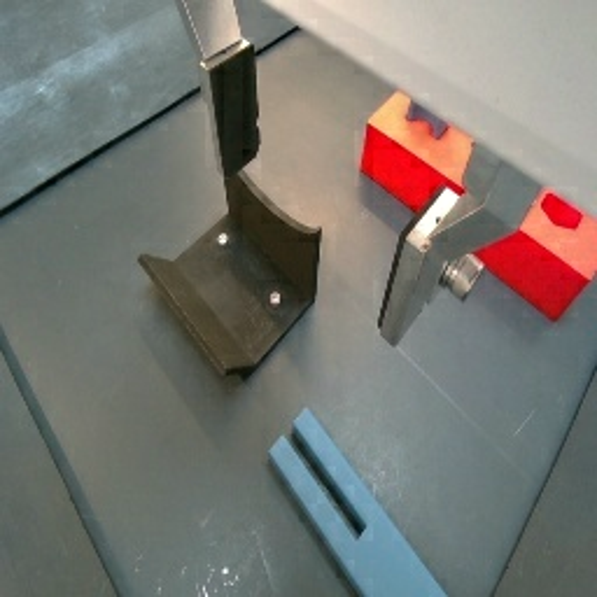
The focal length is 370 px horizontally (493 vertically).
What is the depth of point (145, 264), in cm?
31.6
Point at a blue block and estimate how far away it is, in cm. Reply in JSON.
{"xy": [369, 551], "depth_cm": 24.1}
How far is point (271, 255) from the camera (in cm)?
35.3
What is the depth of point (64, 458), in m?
0.280
